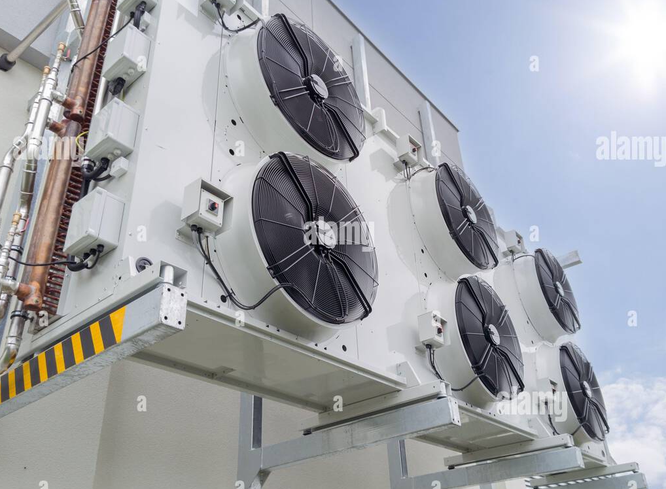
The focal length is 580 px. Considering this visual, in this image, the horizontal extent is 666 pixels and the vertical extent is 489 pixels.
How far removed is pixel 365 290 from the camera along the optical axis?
276 centimetres

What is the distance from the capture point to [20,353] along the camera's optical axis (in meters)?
2.33

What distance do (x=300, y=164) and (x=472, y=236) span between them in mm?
1895

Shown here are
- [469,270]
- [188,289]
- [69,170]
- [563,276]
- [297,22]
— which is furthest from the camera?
[563,276]

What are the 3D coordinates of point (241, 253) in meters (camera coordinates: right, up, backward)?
(-0.36, -0.04, -2.29)

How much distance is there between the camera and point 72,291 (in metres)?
2.24

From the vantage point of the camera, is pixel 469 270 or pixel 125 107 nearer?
pixel 125 107

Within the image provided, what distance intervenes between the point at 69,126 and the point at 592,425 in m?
4.49

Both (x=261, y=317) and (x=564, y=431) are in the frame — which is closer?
(x=261, y=317)

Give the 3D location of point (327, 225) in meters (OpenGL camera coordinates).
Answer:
(-0.02, 0.08, -2.61)

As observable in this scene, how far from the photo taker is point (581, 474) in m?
4.80

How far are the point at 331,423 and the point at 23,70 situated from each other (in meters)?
3.08

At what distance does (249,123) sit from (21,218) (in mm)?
1078

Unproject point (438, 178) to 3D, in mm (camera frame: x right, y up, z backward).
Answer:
(742, 459, -4089)

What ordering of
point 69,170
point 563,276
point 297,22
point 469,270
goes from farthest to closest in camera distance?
point 563,276 > point 469,270 > point 297,22 > point 69,170

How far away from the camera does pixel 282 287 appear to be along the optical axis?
2.29 m

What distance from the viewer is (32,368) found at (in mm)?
2225

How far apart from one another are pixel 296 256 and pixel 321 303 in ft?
0.76

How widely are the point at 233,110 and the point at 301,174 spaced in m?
0.48

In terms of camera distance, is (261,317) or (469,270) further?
(469,270)

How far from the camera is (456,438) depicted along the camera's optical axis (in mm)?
4016

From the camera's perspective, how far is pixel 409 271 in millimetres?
3683

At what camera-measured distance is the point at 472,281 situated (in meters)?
3.97
